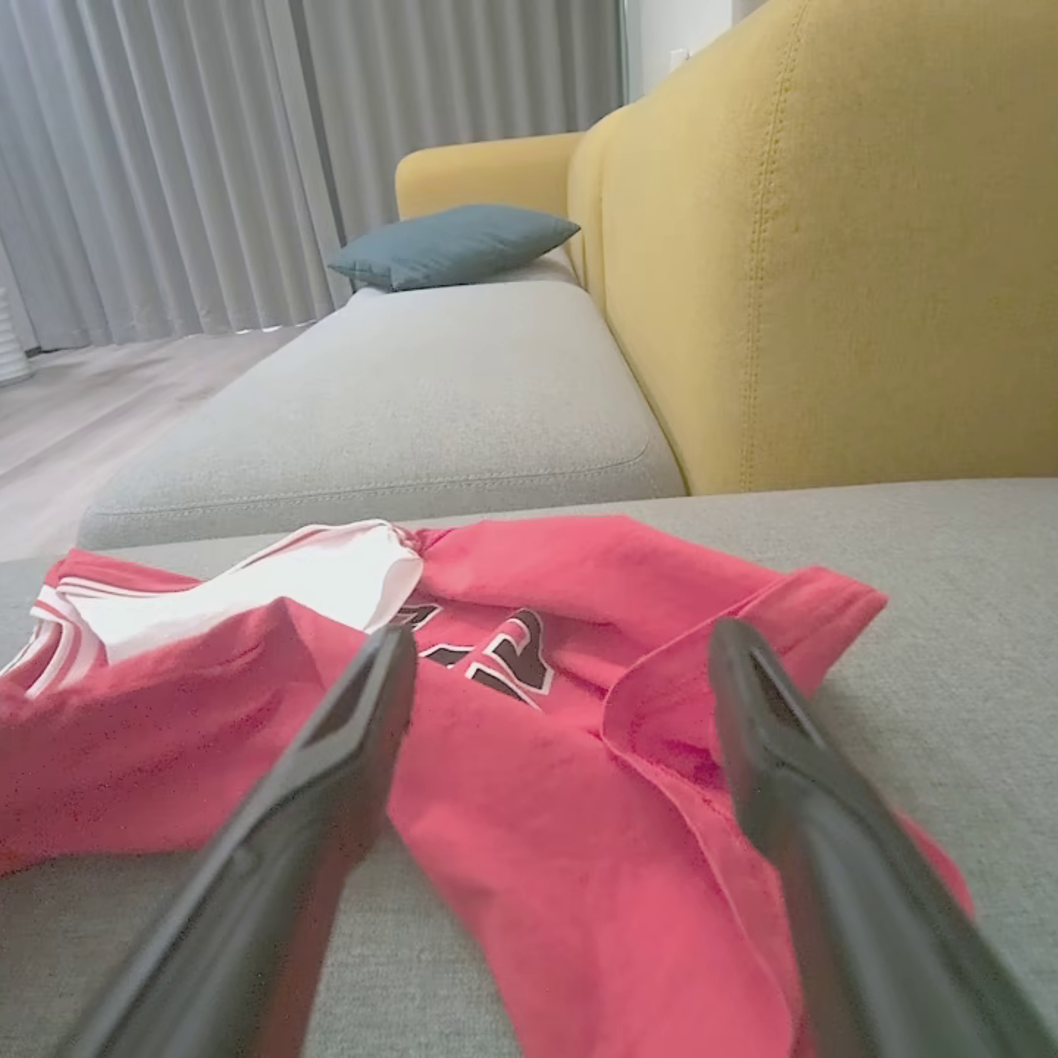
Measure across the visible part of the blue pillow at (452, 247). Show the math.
Physical size: about 54.5 cm
Edge pixels: (344, 276), (564, 218)
Size in the image = sqrt((564 - 344)^2 + (276 - 218)^2) = 228 px
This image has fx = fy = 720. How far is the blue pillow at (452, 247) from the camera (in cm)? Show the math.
Depth = focal length * physical size / size in the image = 720 * 54.5 / 228 = 172.1 cm
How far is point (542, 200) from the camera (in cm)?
254.6
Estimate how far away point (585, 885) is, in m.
0.185
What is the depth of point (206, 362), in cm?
297.0
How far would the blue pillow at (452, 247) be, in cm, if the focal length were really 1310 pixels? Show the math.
Depth = focal length * physical size / size in the image = 1310 * 54.5 / 228 = 313.1 cm
